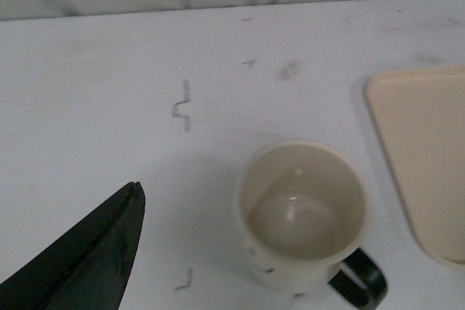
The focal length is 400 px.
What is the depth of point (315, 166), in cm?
31.4
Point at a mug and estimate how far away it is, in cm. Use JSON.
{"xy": [300, 195], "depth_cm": 35.8}
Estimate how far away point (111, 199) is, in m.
0.090
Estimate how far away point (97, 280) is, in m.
0.078
